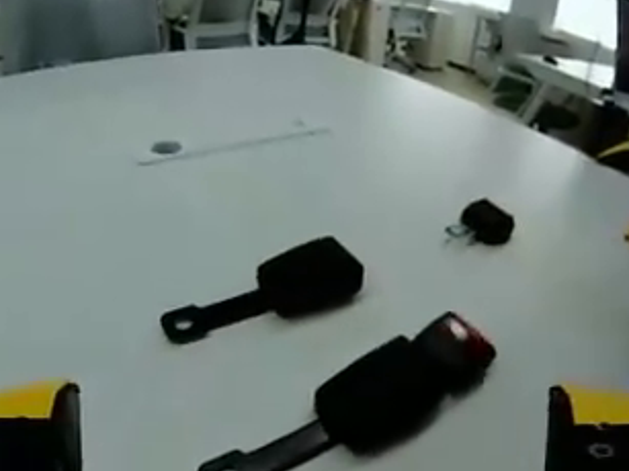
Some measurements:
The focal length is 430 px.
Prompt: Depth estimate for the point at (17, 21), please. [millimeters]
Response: It's about 789 millimeters away.

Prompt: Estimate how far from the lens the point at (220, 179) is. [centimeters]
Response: About 47.8 centimeters from the camera.

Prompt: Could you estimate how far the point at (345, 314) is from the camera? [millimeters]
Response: Around 331 millimeters.

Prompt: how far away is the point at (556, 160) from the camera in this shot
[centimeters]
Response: Around 66.3 centimeters.

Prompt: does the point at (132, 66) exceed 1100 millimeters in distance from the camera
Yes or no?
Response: No

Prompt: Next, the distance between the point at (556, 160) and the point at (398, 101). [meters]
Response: Best guess: 0.330 meters.

